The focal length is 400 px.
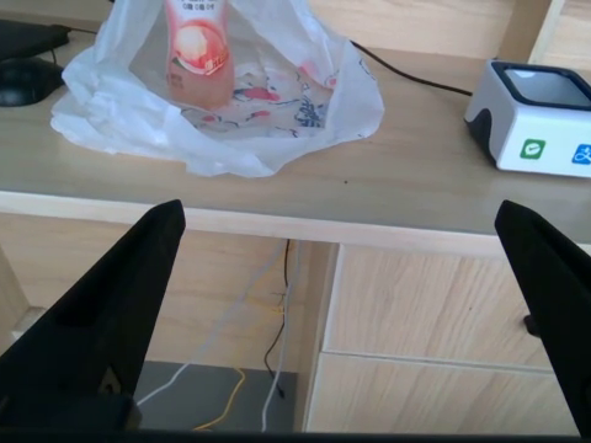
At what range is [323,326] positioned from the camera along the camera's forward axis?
1.154 ft

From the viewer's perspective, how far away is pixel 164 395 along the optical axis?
109.7 cm

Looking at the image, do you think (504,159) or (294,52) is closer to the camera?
(504,159)

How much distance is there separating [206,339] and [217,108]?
0.847m

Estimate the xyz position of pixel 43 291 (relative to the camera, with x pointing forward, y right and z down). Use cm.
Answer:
(105.9, -64.9, 18.0)

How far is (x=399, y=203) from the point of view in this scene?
0.982ft

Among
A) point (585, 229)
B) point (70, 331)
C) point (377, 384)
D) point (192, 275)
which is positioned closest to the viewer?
point (70, 331)

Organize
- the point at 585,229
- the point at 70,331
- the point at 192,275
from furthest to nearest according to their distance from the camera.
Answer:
the point at 192,275 > the point at 585,229 > the point at 70,331

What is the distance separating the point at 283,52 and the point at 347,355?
1.170 feet

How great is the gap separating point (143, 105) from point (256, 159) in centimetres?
8.7

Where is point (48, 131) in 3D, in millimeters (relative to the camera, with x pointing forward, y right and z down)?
(362, -216, -79)

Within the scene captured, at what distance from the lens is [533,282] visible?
10.4 cm

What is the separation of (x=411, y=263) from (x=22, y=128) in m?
0.351

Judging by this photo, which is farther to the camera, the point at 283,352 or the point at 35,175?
the point at 283,352

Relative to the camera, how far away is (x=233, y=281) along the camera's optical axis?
3.186 feet

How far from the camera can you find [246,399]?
42.72 inches

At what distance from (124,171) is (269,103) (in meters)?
0.150

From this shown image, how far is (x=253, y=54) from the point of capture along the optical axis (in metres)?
0.488

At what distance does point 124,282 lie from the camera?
0.297 feet

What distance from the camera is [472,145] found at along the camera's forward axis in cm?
37.8

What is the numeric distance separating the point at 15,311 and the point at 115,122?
0.977 m

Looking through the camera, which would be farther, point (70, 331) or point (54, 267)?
point (54, 267)

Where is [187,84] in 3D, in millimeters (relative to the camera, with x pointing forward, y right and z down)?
(404, -106, -135)
